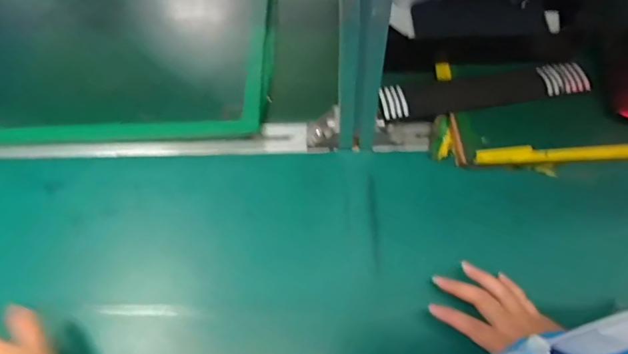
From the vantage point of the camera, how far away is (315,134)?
49.0cm

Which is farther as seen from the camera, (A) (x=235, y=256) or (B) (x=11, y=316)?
(A) (x=235, y=256)

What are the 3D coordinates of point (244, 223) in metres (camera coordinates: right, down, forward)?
(-0.083, 0.055, 0.479)

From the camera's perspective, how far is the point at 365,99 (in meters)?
0.41

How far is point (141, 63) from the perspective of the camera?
771 millimetres

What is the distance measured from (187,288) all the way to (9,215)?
0.22 meters

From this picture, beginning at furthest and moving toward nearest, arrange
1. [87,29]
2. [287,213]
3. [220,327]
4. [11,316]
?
1. [87,29]
2. [287,213]
3. [220,327]
4. [11,316]

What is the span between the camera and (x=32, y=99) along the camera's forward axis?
2.480 ft

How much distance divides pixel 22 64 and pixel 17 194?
0.38m

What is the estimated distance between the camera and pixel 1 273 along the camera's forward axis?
0.43 meters

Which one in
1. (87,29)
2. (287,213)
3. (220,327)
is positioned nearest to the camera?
(220,327)

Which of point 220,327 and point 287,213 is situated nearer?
point 220,327

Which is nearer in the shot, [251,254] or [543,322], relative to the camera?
[543,322]

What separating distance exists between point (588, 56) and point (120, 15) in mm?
719

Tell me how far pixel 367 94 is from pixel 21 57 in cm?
66.0

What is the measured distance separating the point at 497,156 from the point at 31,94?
31.49 inches

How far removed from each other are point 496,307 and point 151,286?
0.35 m

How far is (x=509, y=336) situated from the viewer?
350 mm

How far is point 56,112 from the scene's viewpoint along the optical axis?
78.8 cm

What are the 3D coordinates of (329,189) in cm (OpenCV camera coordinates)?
(1.8, 1.5, 48.1)

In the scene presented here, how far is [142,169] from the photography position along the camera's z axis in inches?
19.18

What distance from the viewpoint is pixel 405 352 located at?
40.1cm

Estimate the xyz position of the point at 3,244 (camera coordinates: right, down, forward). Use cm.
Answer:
(-34.2, 7.4, 44.5)
